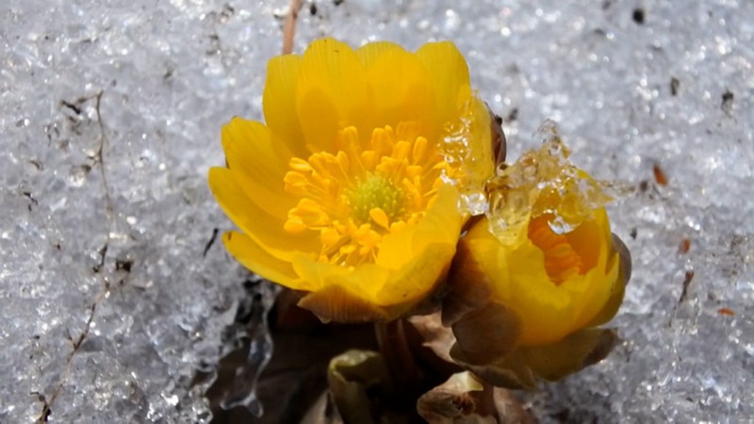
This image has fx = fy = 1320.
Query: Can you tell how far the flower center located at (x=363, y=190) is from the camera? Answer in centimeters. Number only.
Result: 15.9
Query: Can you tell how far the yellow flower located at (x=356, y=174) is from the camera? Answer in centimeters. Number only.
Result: 16.4
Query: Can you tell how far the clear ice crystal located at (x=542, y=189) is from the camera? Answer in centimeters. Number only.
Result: 15.1
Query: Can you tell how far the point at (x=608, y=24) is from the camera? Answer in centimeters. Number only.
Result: 21.0
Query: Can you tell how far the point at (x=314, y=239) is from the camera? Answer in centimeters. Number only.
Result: 16.2
